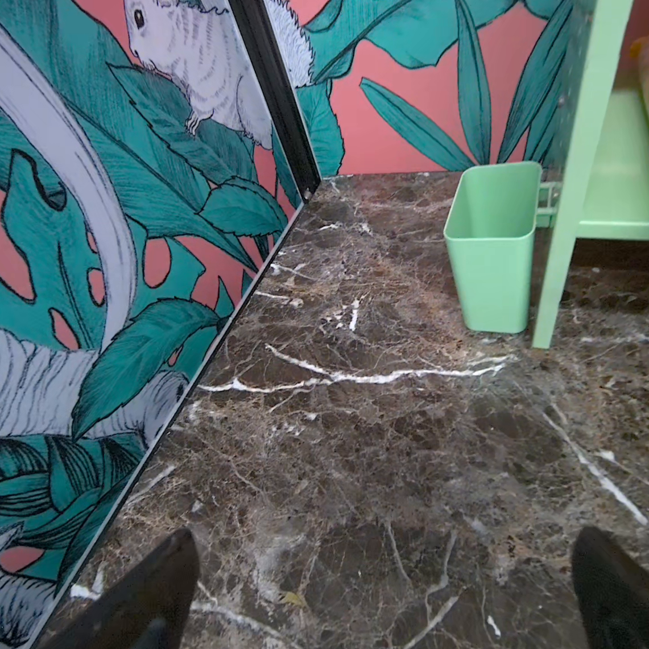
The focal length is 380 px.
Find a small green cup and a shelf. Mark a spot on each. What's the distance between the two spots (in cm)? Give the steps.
Small green cup: pixel (491, 255), depth: about 26.4 cm
Shelf: pixel (557, 237), depth: about 22.8 cm
Difference across the image: about 2.9 cm
Depth difference = 26.4 - 22.8 = 3.6 cm
Straight-line distance = sqrt(difference across the image^2 + depth difference^2) = sqrt(2.9^2 + 3.6^2) = 4.6 cm
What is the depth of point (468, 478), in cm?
26.9
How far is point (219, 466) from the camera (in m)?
0.313
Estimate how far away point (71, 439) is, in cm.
32.0
